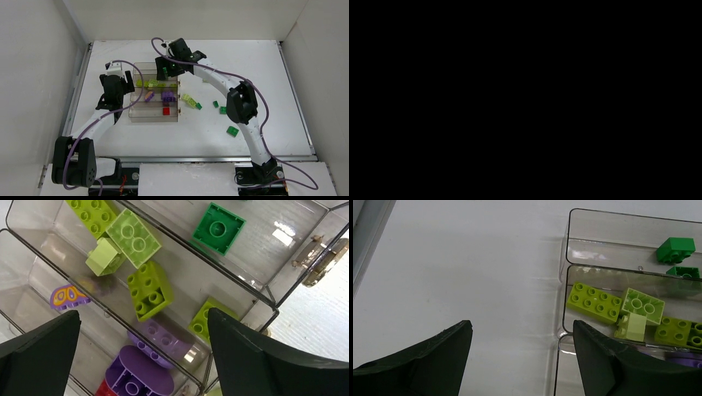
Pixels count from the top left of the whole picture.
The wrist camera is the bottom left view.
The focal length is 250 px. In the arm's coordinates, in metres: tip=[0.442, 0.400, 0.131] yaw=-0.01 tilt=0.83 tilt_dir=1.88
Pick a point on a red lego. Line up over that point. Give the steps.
Red lego: pixel (105, 395)
Where the gripper would land: (170, 298)
Gap right in the image ≈ -0.075 m
Gap up in the image ≈ -0.109 m
Image right, in the arm's axes = (cos(yaw), sin(yaw)) = (cos(-0.01), sin(-0.01)) = (1.000, -0.010)
Image up, in the arm's axes = (-sin(yaw), cos(yaw)) = (0.010, 1.000)
Move = gap right × image right + gap up × image up = -0.075 × (1.000, -0.010) + (-0.109) × (0.010, 1.000) = (-0.076, -0.108) m
Goal = tip + move = (0.442, 0.400) + (-0.076, -0.108) = (0.366, 0.292) m
Distance to move = √((-0.076)² + (-0.108)²) = 0.132 m
Lined up already (within 0.02 m)? 0.132 ≥ 0.02, so no
